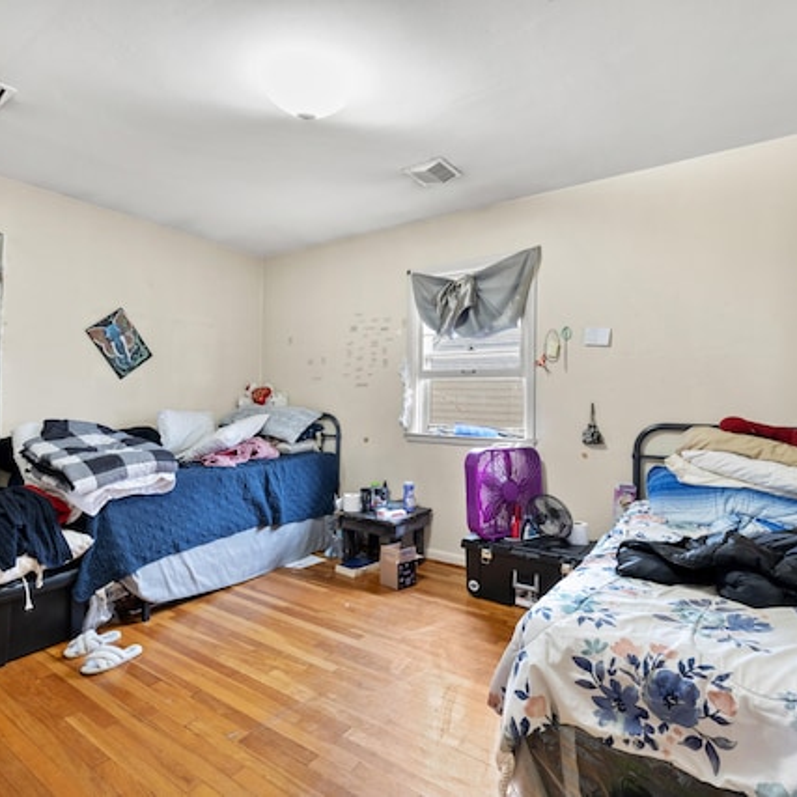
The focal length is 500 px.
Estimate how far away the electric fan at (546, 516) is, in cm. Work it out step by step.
Edges: (524, 516), (572, 516)
True size parallel to the image plane ≈ 27.0 cm
Apparent size = 572 - 524 = 48 px
Depth = focal length × true size / apparent size = 500 × 27.0 / 48 = 281.2 cm
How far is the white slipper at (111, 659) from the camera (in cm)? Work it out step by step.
Edges: (79, 669), (143, 648)
True size parallel to the image plane ≈ 28.3 cm
Apparent size = √((143 - 79)² + (669 - 648)²) = 67 px
Depth = focal length × true size / apparent size = 500 × 28.3 / 67 = 211.2 cm
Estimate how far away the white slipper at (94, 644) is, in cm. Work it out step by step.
Edges: (63, 655), (117, 631)
True size parallel to the image plane ≈ 26.6 cm
Apparent size = √((117 - 63)² + (655 - 631)²) = 59 px
Depth = focal length × true size / apparent size = 500 × 26.6 / 59 = 225.4 cm
